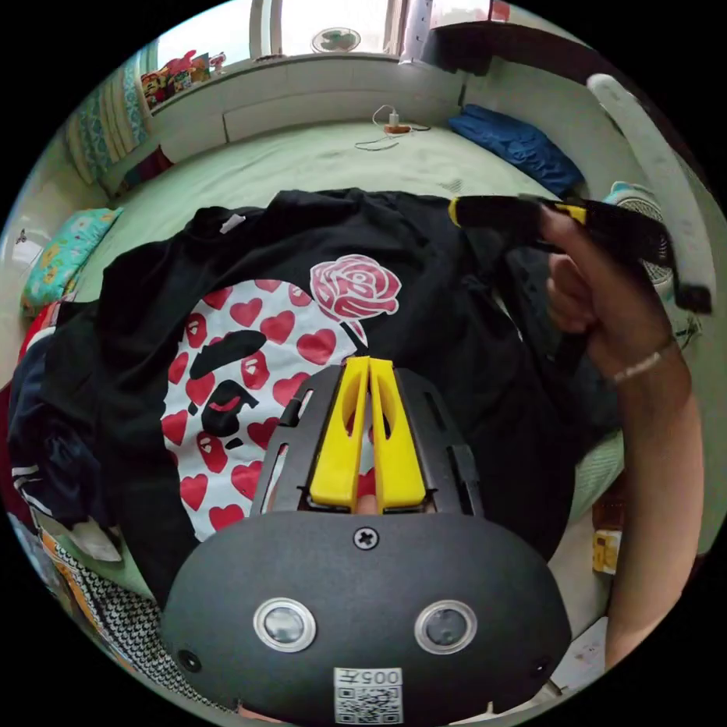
The camera sees the black t-shirt at 461,359 at a depth of 19.2cm.
From the viewpoint of this photo, the spot at 443,481 is 6.3cm away.
The Euclidean distance from the black t-shirt at 461,359 to the spot at 448,219 measures 24.1cm.
Seen from the camera, the spot at 329,374 lies at a depth of 10.9cm.
Of the pair the spot at 334,182 and the spot at 211,457, the one farther out is the spot at 334,182.
